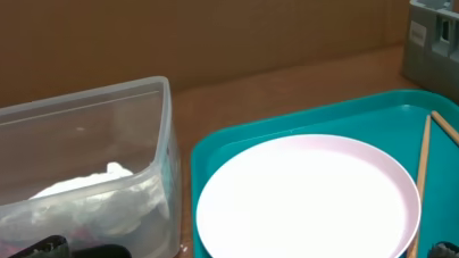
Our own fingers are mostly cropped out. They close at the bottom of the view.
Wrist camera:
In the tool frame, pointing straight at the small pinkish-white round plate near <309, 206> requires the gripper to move down.
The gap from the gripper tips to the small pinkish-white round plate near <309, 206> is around 24.5 cm.
